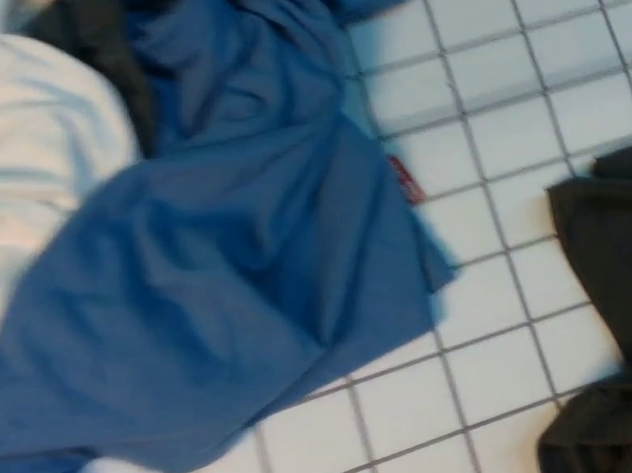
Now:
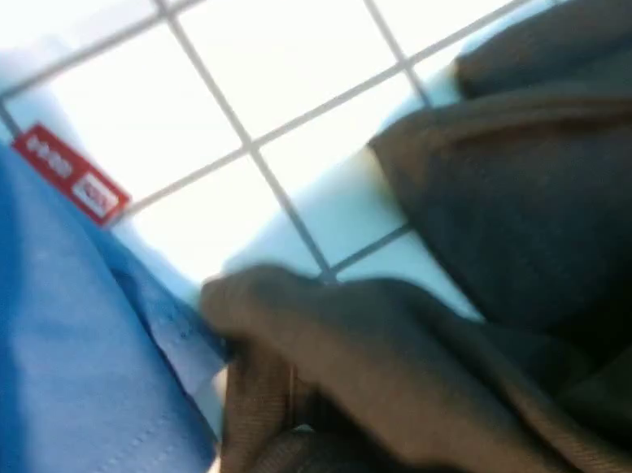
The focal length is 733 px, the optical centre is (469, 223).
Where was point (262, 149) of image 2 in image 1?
[488, 185]
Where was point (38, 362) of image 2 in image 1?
[377, 254]
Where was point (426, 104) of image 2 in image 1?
[574, 176]
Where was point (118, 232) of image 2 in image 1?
[417, 209]
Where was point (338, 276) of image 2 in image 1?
[511, 254]
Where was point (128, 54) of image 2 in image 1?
[439, 131]
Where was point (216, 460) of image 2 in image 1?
[437, 329]
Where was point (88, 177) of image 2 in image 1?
[408, 182]
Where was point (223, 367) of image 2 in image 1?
[450, 284]
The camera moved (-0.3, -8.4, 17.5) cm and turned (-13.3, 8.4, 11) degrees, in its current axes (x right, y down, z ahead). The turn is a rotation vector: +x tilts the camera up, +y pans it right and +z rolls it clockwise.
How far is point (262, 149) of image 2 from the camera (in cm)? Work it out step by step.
In image 1: (488, 185)
Lens distortion: small
With the camera's turn undone = (488, 185) rotated by (13.3, -8.4, -11) degrees = (354, 16)
Shift in y = 16 - 149 = -133 px
Pixels from centre = 16 - 223 = -207 px
Depth = (focal length * move down - pixels from centre * move ahead) / shift = (733 * (-8.4) - (-207) * 17.5) / (-133) = (-6157.2 - (-3622.5)) / (-133) = -2534.7 / (-133) = 19.1 cm
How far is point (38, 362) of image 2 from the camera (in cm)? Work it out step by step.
In image 1: (377, 254)
Lens distortion: small
With the camera's turn undone = (377, 254) rotated by (13.3, -8.4, -11) degrees = (254, 110)
Shift in y = 110 - 362 = -252 px
Pixels from centre = 110 - 223 = -113 px
Depth = (focal length * move down - pixels from centre * move ahead) / shift = (733 * (-8.4) - (-113) * 17.5) / (-252) = (-6157.2 - (-1977.5)) / (-252) = -4179.7 / (-252) = 16.6 cm
